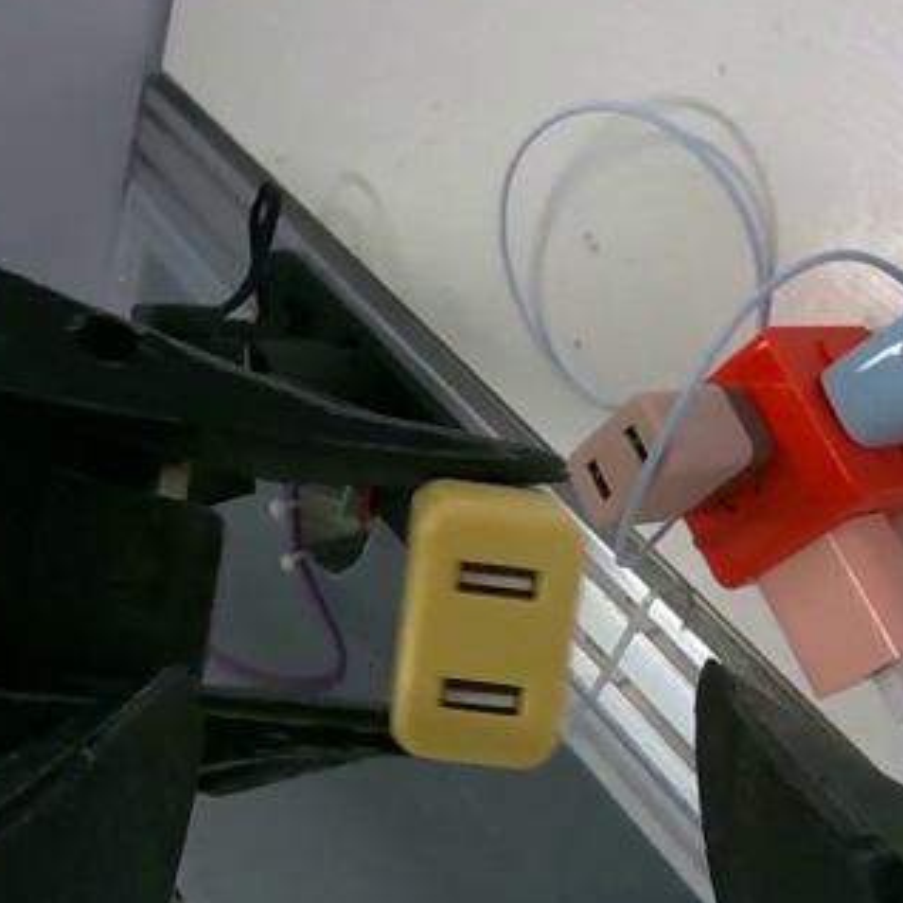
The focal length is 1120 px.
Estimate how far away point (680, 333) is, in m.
0.42
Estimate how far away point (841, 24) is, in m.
0.35
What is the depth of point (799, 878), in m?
0.10
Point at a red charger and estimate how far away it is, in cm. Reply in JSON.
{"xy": [802, 455], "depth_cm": 31.7}
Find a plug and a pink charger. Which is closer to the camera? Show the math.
Plug: pixel (484, 626), depth ≈ 17.4 cm
Pink charger: pixel (858, 626), depth ≈ 32.0 cm
Comparison: 17.4 < 32.0
Closer: plug
